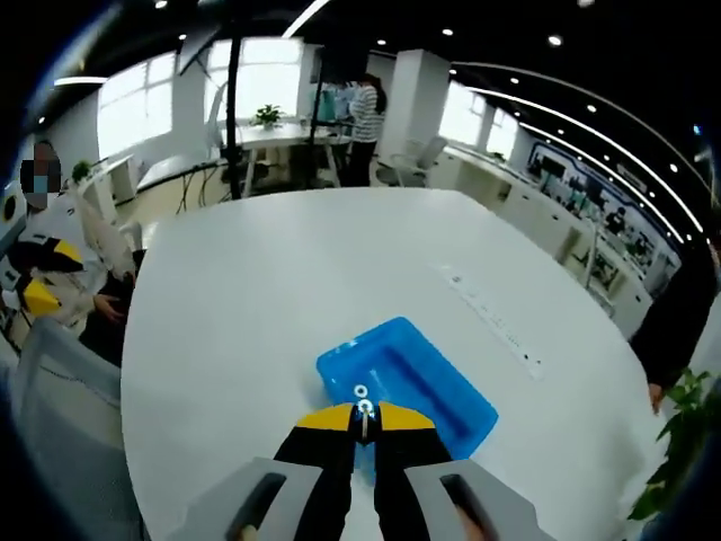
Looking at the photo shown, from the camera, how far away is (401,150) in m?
3.26

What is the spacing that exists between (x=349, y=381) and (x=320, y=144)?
2391 mm

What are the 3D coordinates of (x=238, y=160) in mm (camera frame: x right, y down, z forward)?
(-433, -440, 656)

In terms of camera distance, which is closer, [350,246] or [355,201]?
[350,246]

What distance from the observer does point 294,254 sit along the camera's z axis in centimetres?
42.8

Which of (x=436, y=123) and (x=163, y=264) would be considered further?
(x=436, y=123)

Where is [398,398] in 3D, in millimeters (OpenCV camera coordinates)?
(41, 129, 256)

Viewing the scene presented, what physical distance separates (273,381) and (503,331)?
1.219 feet

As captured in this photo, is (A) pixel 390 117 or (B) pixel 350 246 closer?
(B) pixel 350 246

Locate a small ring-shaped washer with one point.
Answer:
(362, 392)

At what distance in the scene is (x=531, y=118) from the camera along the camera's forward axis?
349.1 cm

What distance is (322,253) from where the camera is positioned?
0.44 metres

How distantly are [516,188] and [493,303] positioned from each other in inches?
91.52

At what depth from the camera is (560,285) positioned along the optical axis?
538 millimetres

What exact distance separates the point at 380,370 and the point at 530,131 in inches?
277.46

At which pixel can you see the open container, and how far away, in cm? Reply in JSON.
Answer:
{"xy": [404, 378], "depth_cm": 27.7}

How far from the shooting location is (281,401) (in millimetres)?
231

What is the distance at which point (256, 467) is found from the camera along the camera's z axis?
0.166ft

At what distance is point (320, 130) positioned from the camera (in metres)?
1.92
